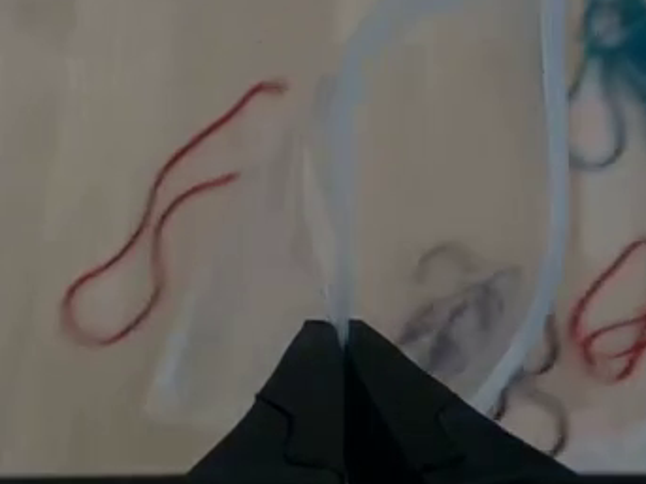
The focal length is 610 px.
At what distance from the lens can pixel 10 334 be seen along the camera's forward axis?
254 millimetres

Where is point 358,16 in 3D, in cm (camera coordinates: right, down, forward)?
(1.8, -11.6, 31.4)

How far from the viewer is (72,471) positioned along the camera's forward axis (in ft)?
0.812

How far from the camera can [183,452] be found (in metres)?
0.256

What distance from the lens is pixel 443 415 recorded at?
0.070 metres

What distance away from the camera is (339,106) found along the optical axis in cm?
30.1

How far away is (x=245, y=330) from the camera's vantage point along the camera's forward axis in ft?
0.890

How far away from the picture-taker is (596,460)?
28.5 cm

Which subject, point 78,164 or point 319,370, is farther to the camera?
point 78,164

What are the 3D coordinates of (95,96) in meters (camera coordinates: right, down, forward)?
(-0.108, -0.069, 0.282)

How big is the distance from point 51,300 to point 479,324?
0.194 m

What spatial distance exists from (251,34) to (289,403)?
0.263 meters

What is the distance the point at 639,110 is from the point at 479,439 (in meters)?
0.315

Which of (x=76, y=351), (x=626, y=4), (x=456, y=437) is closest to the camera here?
(x=456, y=437)

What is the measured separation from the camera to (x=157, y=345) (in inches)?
10.38

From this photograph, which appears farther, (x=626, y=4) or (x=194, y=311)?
(x=626, y=4)

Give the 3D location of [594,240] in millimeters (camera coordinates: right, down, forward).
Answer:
(133, -1, 309)

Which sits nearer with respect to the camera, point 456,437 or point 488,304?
point 456,437

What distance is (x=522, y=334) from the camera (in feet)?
0.958

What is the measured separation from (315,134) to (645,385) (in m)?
0.197

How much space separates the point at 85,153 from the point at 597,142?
25.5cm

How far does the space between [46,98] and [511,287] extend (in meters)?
0.237

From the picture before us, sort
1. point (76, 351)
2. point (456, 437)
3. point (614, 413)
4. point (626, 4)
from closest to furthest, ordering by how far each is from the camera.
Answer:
point (456, 437), point (76, 351), point (614, 413), point (626, 4)
